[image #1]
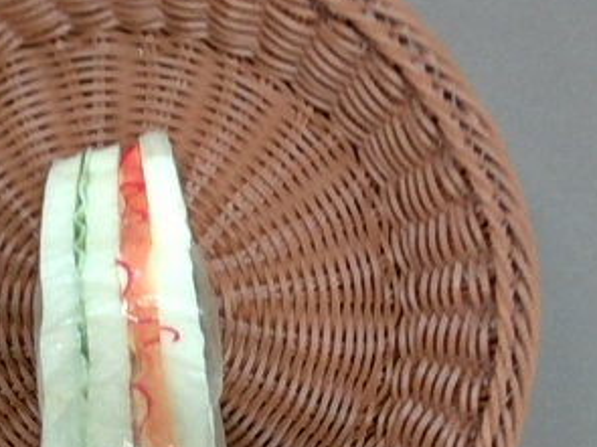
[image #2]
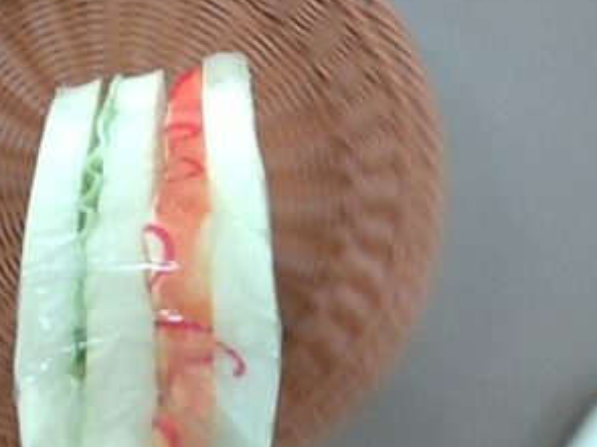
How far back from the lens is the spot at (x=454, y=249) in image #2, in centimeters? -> About 41.7 centimeters.
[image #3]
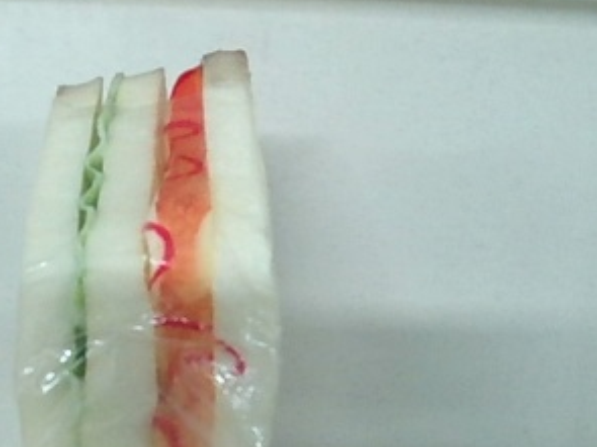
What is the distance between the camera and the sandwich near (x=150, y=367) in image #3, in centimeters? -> Maybe 14.0 centimeters.
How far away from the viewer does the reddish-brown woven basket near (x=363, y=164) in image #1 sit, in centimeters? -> Approximately 31.9 centimeters.
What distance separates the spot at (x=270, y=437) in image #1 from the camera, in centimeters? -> Close to 31.4 centimeters.
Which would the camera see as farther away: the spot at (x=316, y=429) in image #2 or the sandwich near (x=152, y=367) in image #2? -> The spot at (x=316, y=429) in image #2, I'd say.
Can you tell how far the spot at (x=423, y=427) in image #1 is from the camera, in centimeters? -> 30.4 centimeters or so.
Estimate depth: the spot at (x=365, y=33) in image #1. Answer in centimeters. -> I'd estimate 27.2 centimeters.
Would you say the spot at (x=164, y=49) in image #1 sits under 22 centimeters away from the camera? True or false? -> False
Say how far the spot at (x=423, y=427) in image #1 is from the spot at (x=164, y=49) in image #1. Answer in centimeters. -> Around 17.7 centimeters.
